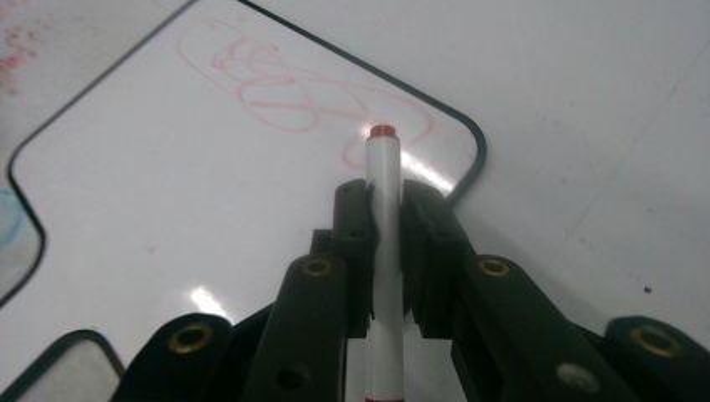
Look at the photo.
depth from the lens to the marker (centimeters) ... 10
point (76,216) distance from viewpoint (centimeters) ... 17
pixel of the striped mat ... can't see any striped mat
